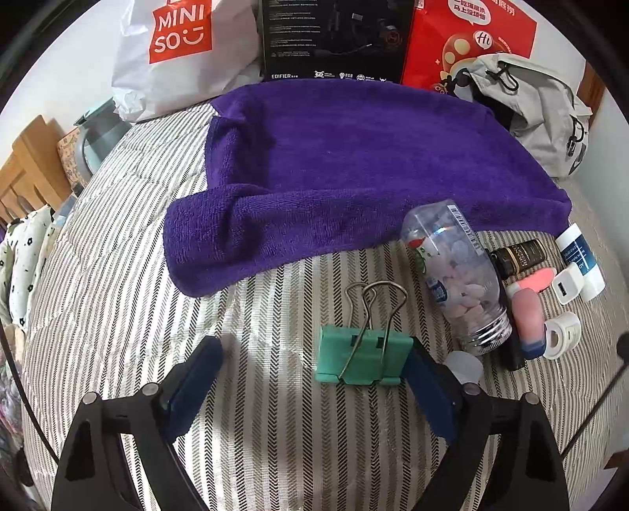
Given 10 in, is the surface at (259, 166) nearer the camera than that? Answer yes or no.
yes
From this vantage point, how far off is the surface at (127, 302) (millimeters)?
approximately 124 mm
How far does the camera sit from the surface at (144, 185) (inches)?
approximately 7.1 in
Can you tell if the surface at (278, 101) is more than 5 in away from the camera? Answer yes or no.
yes
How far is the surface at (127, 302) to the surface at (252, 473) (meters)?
approximately 0.126 m
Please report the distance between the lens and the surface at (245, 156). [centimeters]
approximately 14.6 cm
